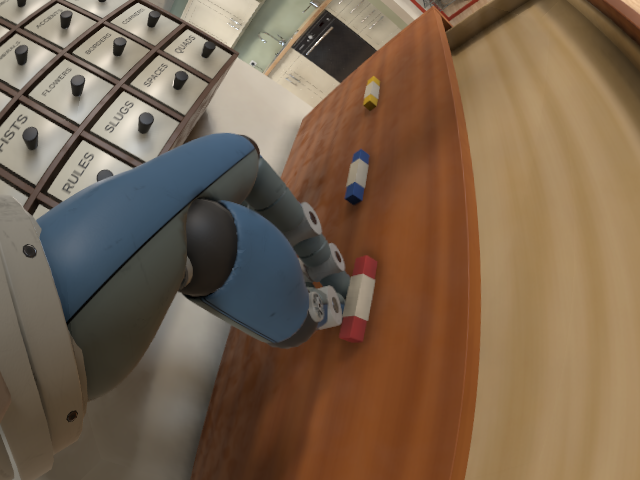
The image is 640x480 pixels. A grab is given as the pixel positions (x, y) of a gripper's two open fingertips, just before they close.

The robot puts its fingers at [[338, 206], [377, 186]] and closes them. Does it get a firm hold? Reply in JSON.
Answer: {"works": true}

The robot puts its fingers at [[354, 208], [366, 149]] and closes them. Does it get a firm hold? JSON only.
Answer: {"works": true}

